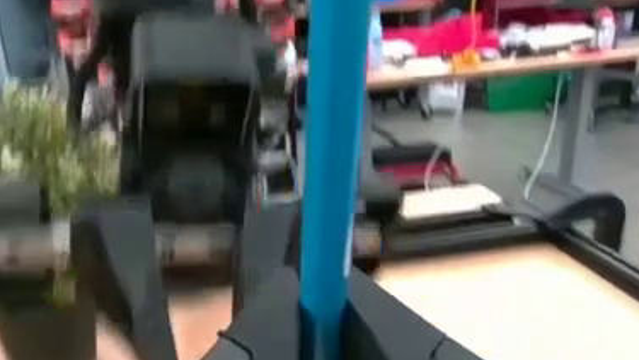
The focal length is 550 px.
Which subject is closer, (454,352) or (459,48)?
(454,352)

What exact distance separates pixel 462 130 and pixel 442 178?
1645mm

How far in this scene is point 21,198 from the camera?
19.9cm

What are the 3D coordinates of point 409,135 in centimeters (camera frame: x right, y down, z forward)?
(65.8, -32.7, 418.1)

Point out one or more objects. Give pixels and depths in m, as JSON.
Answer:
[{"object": "blue pencil", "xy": [341, 91], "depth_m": 0.073}]

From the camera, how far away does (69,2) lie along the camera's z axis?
209.2 cm

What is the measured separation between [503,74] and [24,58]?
3.826 m

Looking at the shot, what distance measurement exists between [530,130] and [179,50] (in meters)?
4.171

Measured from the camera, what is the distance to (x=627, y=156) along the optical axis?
366.8 cm

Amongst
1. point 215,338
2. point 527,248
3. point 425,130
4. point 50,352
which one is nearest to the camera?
point 50,352

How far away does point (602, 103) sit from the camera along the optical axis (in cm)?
456.9

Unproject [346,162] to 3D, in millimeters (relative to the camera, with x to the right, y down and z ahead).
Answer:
(4, -2, 77)

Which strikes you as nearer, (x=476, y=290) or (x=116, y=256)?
(x=116, y=256)

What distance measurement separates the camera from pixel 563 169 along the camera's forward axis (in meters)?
3.113

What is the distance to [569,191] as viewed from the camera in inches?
122.37

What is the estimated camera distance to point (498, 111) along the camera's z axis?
4578mm

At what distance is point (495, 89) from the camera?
180.17 inches

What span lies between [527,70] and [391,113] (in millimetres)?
2528
